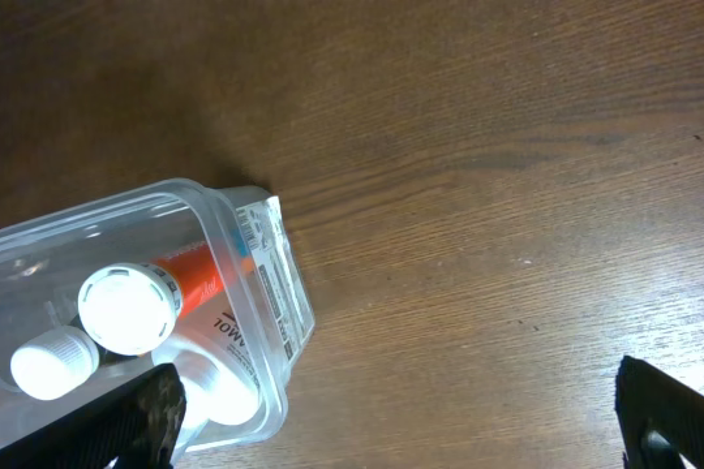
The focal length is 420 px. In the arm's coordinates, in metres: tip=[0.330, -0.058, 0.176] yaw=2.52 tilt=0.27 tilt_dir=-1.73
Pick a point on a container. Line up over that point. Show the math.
Container: at (38, 267)
Going straight down, the gripper lands at: (420, 234)
Offset right in the image ~ -0.292 m
Offset up in the image ~ -0.034 m
Image right, in the arm's axes = (cos(yaw), sin(yaw)) = (cos(2.52), sin(2.52)) = (-0.813, 0.582)
Image up, in the arm's axes = (-sin(yaw), cos(yaw)) = (-0.582, -0.813)
Move = offset right * image right + offset up * image up = -0.292 * (-0.813, 0.582) + (-0.034) * (-0.582, -0.813) = (0.257, -0.142) m
Goal = tip + move = (0.330, -0.058) + (0.257, -0.142) = (0.587, -0.200) m
Length of the move = sqrt(0.257**2 + (-0.142)**2) = 0.294 m
Lined up before moving (within 0.02 m)? 0.294 >= 0.02, so no
